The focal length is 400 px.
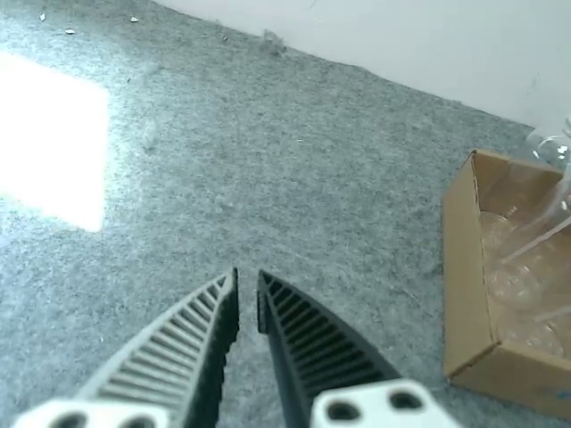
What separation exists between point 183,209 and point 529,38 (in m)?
0.391

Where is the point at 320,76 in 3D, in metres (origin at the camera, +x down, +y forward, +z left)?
(-0.173, 0.497, -0.044)

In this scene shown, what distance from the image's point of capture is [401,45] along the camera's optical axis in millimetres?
478

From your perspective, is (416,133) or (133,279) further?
(416,133)

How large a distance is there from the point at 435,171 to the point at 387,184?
5.8cm

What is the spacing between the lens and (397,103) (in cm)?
47.4

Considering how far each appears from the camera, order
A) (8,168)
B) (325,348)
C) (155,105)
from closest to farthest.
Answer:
1. (325,348)
2. (8,168)
3. (155,105)

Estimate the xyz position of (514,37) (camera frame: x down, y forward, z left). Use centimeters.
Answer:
(-18.8, 42.2, -24.0)

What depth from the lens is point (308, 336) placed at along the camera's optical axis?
101mm

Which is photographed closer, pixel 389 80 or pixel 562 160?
pixel 562 160

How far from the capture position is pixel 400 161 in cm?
40.3

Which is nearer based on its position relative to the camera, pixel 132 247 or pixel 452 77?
pixel 132 247

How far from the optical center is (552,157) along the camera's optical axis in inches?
10.38

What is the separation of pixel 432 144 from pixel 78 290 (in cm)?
35.7

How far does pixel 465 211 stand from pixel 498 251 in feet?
0.189

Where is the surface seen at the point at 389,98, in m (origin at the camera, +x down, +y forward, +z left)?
(-0.140, 0.479, -0.124)

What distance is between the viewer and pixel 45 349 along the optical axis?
0.243m

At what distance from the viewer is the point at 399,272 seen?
0.311 meters

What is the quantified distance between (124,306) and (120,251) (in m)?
0.046

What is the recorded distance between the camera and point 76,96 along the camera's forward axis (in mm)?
421

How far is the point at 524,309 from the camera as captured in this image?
0.298 meters

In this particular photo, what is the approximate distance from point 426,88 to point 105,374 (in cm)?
50.4

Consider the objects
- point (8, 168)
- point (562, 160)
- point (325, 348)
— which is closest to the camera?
point (325, 348)
